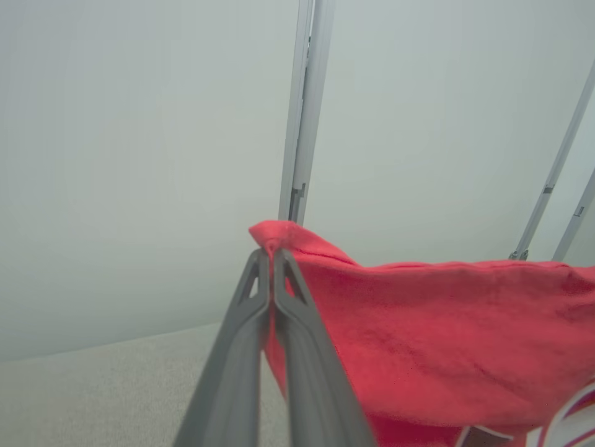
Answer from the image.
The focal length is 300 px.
Estimate depth: the surface at (145, 180). In centimeters, please. Answer in a sentence.
Answer: The depth at the surface at (145, 180) is 47.5 cm.
Estimate depth: the surface at (108, 282). In centimeters, please. Answer in a sentence.
Answer: As far as I can tell, the surface at (108, 282) is 49.6 cm from the camera.
How far are the surface at (108, 282) and the surface at (195, 212) from each other (centimeters)? Answer in a sentence.
Answer: The actual distance between the surface at (108, 282) and the surface at (195, 212) is close to 19.3 cm.
From where this photo was taken, how far away is the surface at (396, 241) (centimeters)? Answer in a sentence.
Answer: The camera sees the surface at (396, 241) at a depth of 79.2 cm.
Tell me: the surface at (533, 159) or the surface at (195, 212), which is nearer the camera? Answer in a sentence.
Answer: Looking at the surface at (533, 159) and the surface at (195, 212), the camera sits closer to the surface at (195, 212).
What's the camera depth reading for the surface at (116, 315) (centimeters)? Answer in a sentence.
Answer: The estimated depth of the surface at (116, 315) from the camera is 52.1 cm.
Estimate the distance between the camera and the surface at (144, 280). In centimeters, please. Answer in a sentence.
Answer: The surface at (144, 280) lies at roughly 52.5 cm from the camera.
